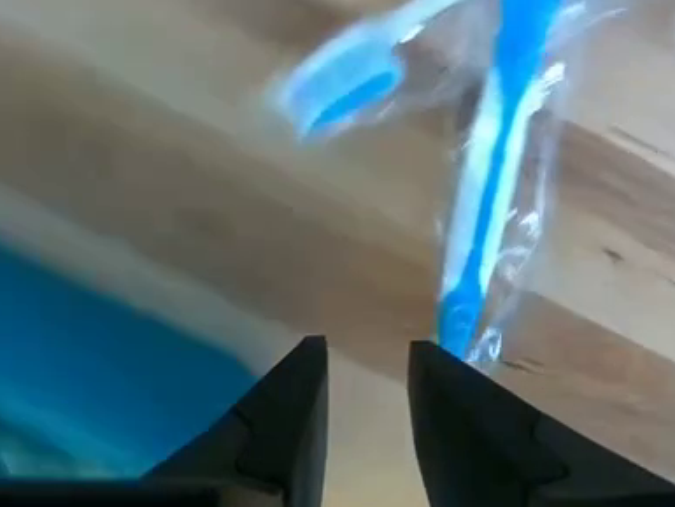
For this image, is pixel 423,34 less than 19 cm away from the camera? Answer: Yes.
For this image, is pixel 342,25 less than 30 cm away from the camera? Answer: Yes.
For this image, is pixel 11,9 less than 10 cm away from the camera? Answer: No.
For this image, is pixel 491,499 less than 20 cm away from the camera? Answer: Yes.
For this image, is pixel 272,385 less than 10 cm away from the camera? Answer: Yes.
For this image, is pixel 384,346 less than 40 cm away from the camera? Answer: Yes.
